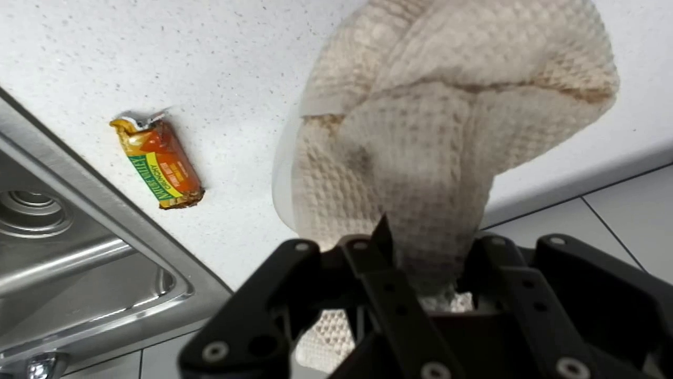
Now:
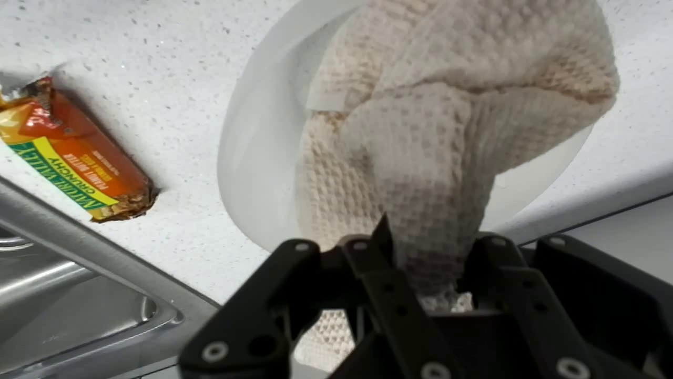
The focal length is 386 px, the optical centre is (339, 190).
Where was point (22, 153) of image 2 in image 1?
[135, 162]
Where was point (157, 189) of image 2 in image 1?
[203, 188]
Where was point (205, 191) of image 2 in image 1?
[235, 190]
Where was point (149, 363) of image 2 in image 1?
[151, 336]
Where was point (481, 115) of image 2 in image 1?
moved
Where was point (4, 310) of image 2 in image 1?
[40, 286]
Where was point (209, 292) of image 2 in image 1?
[218, 270]
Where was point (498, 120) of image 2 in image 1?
moved
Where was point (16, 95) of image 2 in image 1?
[146, 127]
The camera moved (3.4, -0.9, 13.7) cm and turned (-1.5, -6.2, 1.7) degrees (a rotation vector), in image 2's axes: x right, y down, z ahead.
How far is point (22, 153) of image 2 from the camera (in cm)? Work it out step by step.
Match in image 1: (135, 162)
Lens distortion: small
Without the rotation = (135, 162) rotated by (1.5, 6.2, -1.7) degrees = (185, 159)
Shift in x = 185 − 22 = 163 px
Pixels from centre = 185 − 339 = -154 px
Depth = (focal length × move right − pixels from centre × move ahead) / shift = (386 × 3.4 − (-154) × 13.7) / 163 = (1312.4 − (-2109.8)) / 163 = 3422.2 / 163 = 21.0 cm
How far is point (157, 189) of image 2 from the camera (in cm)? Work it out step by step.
Match in image 1: (203, 188)
Lens distortion: small
Without the rotation = (203, 188) rotated by (1.5, 6.2, -1.7) degrees = (248, 181)
Shift in x = 248 − 157 = 91 px
Pixels from centre = 248 − 339 = -91 px
Depth = (focal length × move right − pixels from centre × move ahead) / shift = (386 × 3.4 − (-91) × 13.7) / 91 = (1312.4 − (-1246.7)) / 91 = 2559.1 / 91 = 28.1 cm
